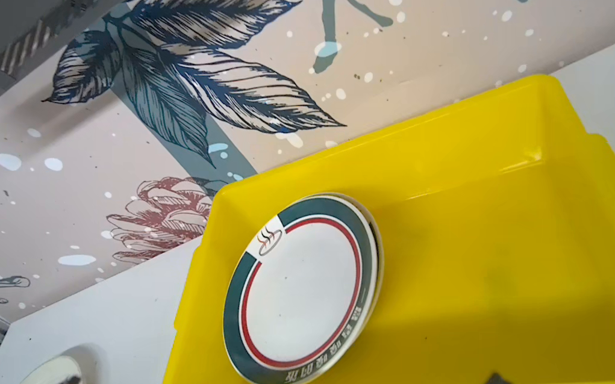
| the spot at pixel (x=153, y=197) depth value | 23.6 inches. |
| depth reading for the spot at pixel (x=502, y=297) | 14.1 inches. |
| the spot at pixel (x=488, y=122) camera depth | 15.1 inches. |
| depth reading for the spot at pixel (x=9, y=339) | 28.5 inches. |
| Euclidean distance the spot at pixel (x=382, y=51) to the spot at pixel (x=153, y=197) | 15.0 inches. |
